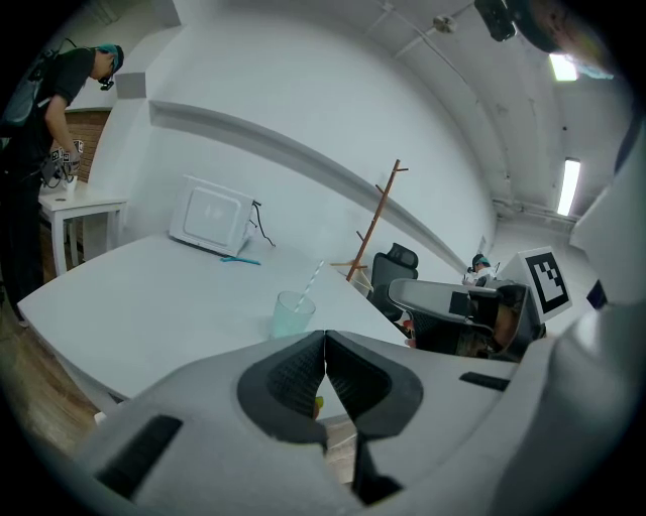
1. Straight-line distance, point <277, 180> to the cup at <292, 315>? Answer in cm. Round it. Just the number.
107
